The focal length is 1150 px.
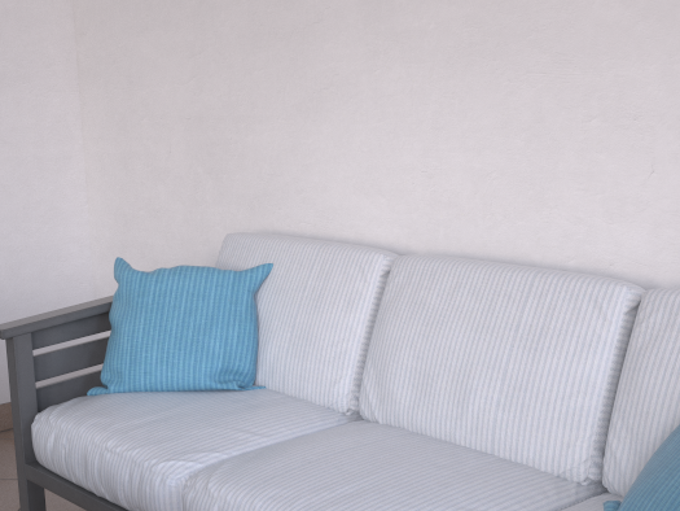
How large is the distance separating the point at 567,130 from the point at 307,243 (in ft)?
2.46

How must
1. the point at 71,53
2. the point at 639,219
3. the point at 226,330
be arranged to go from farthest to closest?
the point at 71,53
the point at 226,330
the point at 639,219

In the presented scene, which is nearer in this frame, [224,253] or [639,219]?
[639,219]

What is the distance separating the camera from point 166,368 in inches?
112

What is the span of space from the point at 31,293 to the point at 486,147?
78.0 inches

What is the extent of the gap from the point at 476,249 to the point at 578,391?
1.97 ft

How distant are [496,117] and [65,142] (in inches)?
75.9

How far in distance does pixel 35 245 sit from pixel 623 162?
2299mm

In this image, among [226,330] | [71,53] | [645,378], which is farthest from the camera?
[71,53]

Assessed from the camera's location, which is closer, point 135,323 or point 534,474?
point 534,474

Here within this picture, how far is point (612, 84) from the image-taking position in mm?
2393

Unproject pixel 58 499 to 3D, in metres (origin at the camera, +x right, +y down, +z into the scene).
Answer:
(-0.82, 0.71, 3.30)

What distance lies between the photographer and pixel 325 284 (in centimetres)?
280

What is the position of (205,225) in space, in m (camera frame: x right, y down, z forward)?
(-0.42, -0.09, 3.57)

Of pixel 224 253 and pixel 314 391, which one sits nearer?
pixel 314 391

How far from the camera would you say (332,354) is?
273 centimetres

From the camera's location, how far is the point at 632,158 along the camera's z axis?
2379mm

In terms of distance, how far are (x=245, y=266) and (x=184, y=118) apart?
733 mm

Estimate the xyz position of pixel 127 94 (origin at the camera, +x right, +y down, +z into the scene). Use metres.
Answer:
(-0.71, -0.54, 3.81)

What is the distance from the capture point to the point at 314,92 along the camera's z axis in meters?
3.10

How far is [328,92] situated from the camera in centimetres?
305

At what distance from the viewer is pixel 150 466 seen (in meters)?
2.44

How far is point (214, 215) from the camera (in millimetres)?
3524
